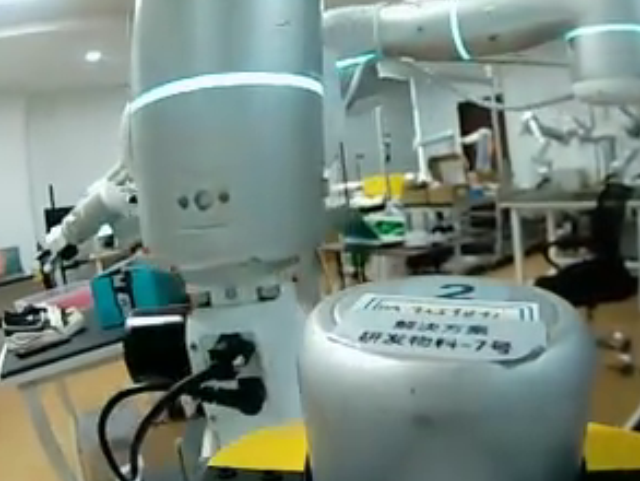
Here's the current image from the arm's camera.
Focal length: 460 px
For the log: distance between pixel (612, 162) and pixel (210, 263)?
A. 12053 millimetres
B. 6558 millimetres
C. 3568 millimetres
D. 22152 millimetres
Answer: C
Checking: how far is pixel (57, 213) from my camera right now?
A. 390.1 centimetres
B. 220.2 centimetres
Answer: A
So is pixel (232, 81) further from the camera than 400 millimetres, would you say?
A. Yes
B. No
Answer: B
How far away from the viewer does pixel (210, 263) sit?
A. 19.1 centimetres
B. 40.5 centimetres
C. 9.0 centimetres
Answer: A
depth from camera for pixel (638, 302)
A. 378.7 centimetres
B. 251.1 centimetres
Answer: B
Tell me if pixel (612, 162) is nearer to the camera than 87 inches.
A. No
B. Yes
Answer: A
